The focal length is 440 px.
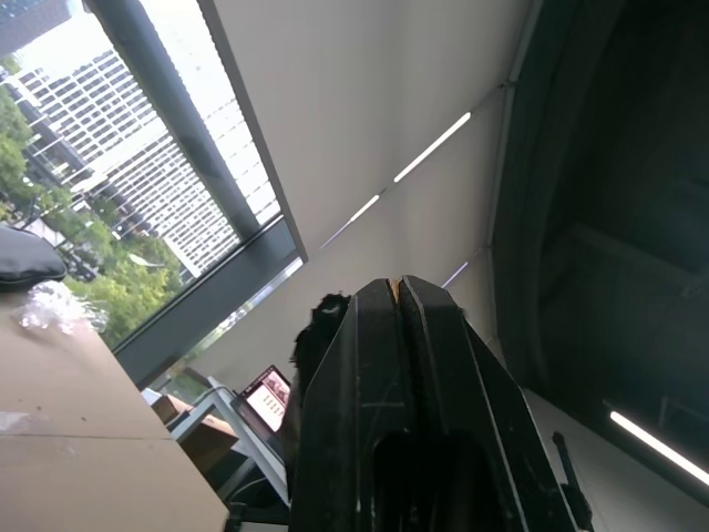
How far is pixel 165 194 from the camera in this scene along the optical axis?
1.79m

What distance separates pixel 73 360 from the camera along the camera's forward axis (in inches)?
24.13

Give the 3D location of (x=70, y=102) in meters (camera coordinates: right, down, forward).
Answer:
(-0.918, -0.536, 1.386)

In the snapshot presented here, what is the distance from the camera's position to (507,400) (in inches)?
2.50

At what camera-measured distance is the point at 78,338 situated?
2.211 ft

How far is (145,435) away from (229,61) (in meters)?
0.85

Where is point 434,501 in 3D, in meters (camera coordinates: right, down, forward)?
(0.011, 0.032, 0.060)

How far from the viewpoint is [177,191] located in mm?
1823

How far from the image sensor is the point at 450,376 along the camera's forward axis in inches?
2.53

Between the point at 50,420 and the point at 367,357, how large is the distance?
1.733 feet

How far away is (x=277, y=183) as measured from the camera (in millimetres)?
1400

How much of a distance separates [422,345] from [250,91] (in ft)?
3.86

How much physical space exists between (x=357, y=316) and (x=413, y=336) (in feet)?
0.04

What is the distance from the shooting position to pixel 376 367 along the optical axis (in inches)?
2.66

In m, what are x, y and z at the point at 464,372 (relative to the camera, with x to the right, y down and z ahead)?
(0.016, 0.016, 0.065)

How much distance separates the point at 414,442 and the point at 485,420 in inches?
0.40

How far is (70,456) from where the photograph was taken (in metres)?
0.44
